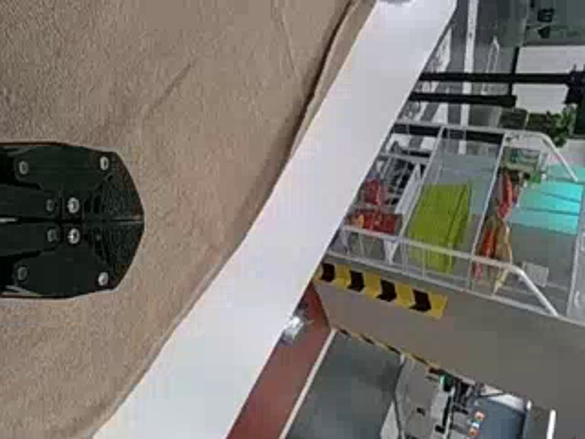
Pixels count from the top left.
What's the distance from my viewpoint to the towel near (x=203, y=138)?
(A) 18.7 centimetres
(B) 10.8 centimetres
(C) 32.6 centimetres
C
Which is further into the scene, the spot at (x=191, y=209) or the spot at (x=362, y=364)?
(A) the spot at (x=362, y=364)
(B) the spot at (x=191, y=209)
A
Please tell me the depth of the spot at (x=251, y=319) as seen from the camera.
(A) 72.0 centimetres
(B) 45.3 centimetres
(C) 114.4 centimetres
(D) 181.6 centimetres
B
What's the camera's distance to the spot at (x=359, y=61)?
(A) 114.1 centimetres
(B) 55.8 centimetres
B
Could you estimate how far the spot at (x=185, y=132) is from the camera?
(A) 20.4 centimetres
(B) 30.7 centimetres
B
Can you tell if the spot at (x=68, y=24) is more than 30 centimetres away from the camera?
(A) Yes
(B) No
B
